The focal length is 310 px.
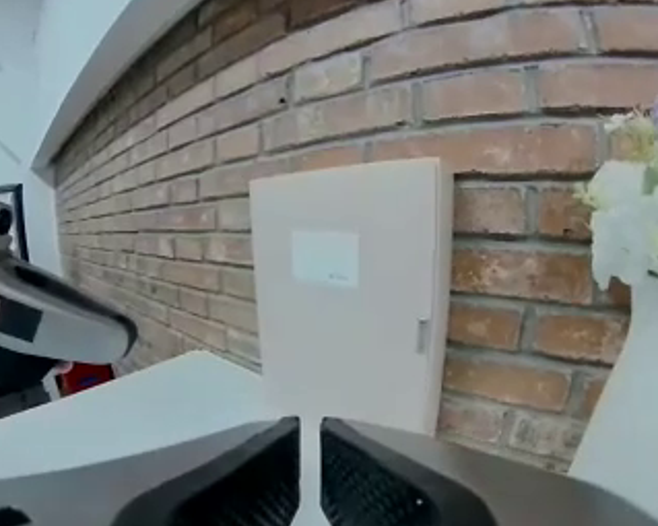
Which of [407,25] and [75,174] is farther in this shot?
[75,174]

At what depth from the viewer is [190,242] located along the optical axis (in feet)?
2.024

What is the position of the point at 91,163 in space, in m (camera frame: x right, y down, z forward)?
(-0.919, -0.395, 1.005)

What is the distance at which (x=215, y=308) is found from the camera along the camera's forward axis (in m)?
0.594

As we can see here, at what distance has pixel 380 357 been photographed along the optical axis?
1.034ft

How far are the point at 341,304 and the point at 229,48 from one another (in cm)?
49.2

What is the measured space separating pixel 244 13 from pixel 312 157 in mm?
319

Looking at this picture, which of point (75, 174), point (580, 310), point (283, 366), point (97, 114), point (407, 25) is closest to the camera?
point (580, 310)

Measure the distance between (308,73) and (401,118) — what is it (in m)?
0.161

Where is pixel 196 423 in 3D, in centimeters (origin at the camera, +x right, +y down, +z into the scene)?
(-18.5, 22.8, 38.8)

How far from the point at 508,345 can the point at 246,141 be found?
46.9 centimetres

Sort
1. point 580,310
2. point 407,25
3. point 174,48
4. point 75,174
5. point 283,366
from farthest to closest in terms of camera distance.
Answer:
1. point 75,174
2. point 174,48
3. point 283,366
4. point 407,25
5. point 580,310

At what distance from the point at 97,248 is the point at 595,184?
1.398 metres

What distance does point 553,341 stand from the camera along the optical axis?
274 millimetres

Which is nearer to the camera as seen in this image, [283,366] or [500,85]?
[500,85]

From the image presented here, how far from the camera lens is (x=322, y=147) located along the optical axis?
15.85 inches

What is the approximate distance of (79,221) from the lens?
3.958ft

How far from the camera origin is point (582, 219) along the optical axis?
24.9cm

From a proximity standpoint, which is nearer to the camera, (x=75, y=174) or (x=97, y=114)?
(x=97, y=114)

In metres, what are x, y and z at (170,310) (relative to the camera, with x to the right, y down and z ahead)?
(-0.397, 0.118, 0.719)

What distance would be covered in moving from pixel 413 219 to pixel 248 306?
35.5 centimetres

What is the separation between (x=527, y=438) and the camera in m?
0.293

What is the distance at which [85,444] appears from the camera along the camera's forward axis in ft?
1.029
